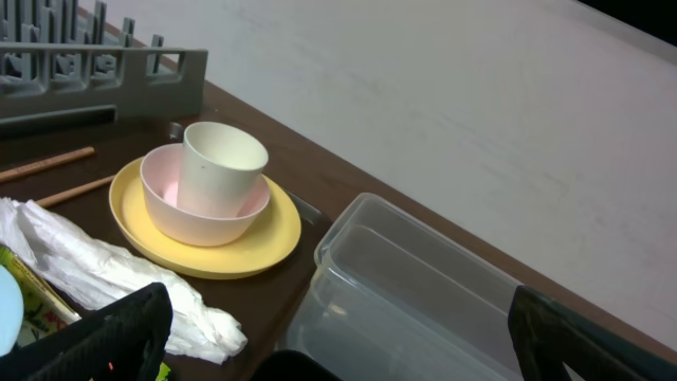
**Question:** Quick one: lateral offset from the jaws to the pink bowl near (199, 230) (cm)? Format: JSON Positive means left.
**Answer:** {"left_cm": 11.7}

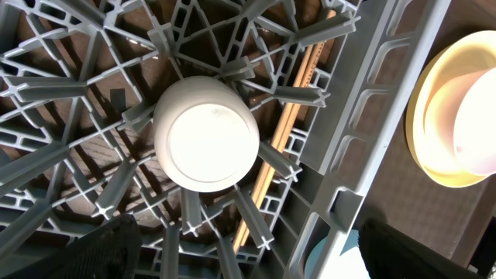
**Question:** Quick one: lateral offset from the jaws to the small cream-white cup (cm)? Format: JSON Count left as positive.
**Answer:** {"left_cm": 2.2}

